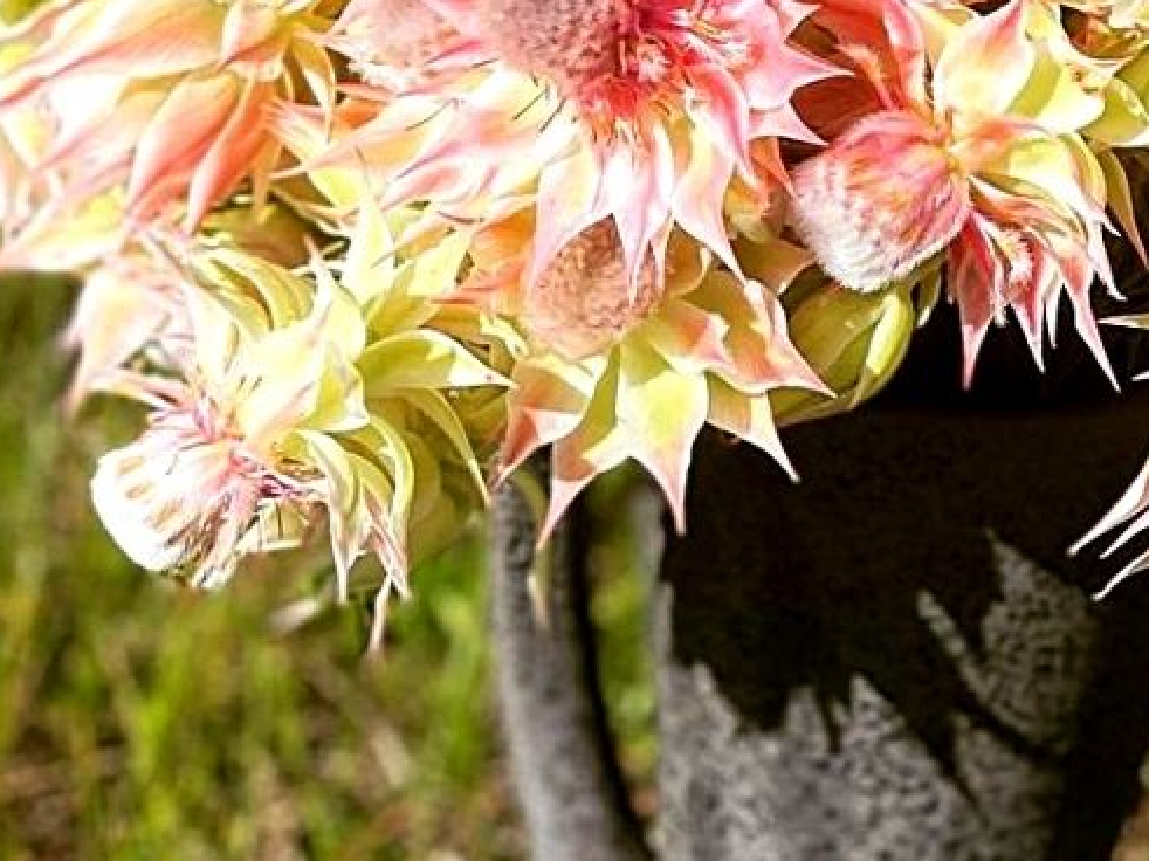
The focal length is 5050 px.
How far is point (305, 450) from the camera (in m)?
0.542
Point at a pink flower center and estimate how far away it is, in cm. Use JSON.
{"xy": [593, 12], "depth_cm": 53.0}
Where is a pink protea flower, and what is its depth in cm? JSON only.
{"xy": [604, 50], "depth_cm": 53.2}
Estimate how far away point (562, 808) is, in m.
0.698
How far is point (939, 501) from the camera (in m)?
0.598
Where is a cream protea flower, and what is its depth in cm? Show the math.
Position in the image: (300, 412)
Endpoints: (101, 515), (466, 326)
Size in pixels = sqrt((466 - 101)^2 + (515 - 326)^2) = 411 px
Actual size: about 4.5 cm
Depth = focal length * actual size / size in pixels = 5050 * 4.5 / 411 = 55.3 cm
